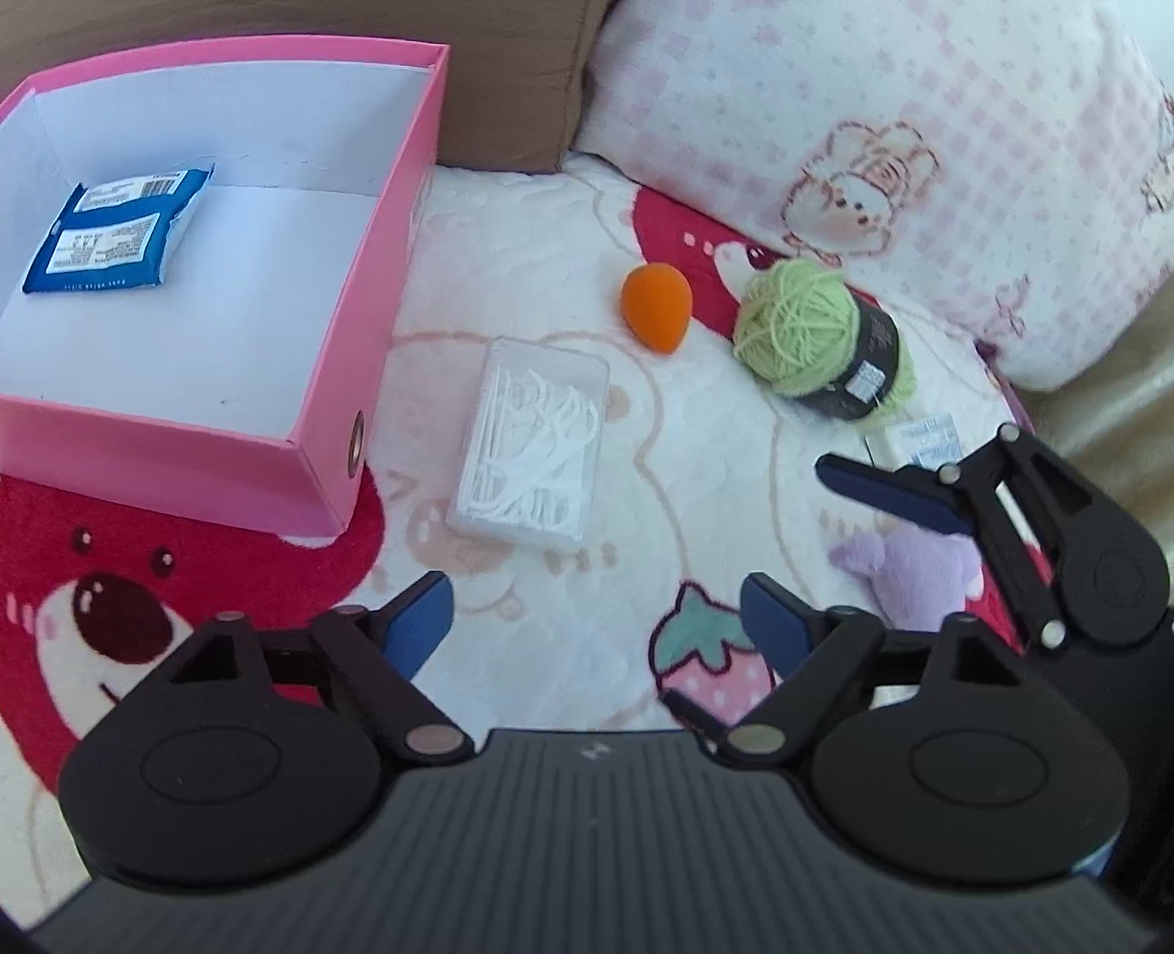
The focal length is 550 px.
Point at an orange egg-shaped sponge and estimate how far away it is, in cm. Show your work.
Pixel: (654, 296)
Opposite edges: (644, 344), (666, 263)
Apparent span = √((666 - 644)² + (344 - 263)²) = 84 px
Actual span ≈ 4.6 cm
Depth = focal length × actual span / apparent span = 550 × 4.6 / 84 = 30.1 cm
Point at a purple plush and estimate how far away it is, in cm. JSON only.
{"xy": [919, 571], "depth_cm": 26.0}
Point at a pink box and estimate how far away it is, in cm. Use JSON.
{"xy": [218, 395], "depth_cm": 21.3}
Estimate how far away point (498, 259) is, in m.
0.29
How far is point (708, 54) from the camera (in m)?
0.26
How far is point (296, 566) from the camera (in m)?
0.20
